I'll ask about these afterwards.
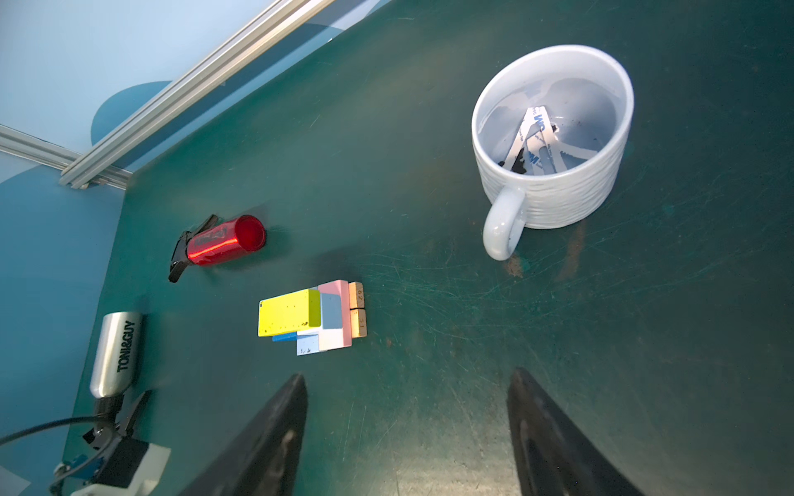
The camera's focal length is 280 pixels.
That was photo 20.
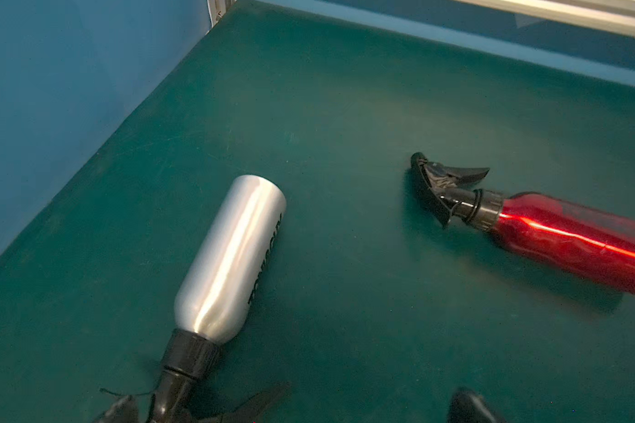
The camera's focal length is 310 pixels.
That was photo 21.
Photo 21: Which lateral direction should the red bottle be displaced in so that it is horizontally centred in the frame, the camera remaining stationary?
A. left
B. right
A
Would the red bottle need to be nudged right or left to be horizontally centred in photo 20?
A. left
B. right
B
